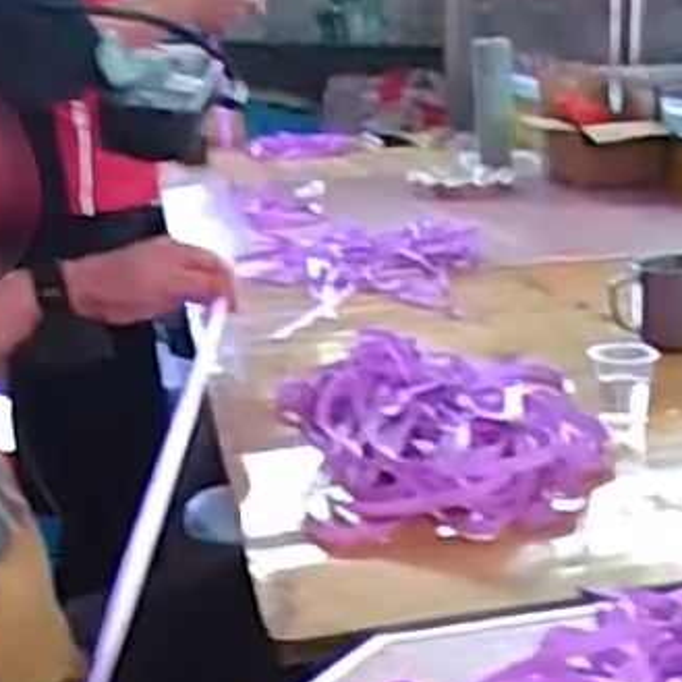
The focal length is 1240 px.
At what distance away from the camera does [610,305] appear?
1221 mm

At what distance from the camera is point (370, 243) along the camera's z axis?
1596 millimetres

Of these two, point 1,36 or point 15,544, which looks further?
point 15,544

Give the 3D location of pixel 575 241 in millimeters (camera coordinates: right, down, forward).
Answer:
(372, -158, 1943)

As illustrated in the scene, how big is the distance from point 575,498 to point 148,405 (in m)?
0.40

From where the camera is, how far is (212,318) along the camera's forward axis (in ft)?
3.42

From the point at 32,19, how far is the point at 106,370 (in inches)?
19.75

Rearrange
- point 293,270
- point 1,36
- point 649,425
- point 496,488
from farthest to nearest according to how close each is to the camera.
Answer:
point 293,270 → point 649,425 → point 496,488 → point 1,36

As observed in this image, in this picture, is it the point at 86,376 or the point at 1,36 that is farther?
the point at 86,376

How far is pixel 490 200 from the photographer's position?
201.1 centimetres

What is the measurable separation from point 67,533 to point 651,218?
3.681 ft

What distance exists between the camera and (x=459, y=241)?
1.60 meters

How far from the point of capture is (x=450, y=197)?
2.03 meters

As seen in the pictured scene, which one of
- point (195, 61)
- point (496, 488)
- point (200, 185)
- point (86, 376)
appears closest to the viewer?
point (195, 61)

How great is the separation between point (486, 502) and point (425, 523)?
0.130 ft

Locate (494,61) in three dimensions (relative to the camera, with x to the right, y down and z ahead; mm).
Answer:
(317, -577, 2542)

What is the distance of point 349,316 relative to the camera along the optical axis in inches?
50.63

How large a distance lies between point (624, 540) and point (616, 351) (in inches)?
8.25

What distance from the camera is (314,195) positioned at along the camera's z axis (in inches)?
81.36

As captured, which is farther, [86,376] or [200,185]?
[200,185]

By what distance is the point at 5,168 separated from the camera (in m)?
0.85

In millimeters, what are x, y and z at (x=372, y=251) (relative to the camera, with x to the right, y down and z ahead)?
(40, -113, 1578)

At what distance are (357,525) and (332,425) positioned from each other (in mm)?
169
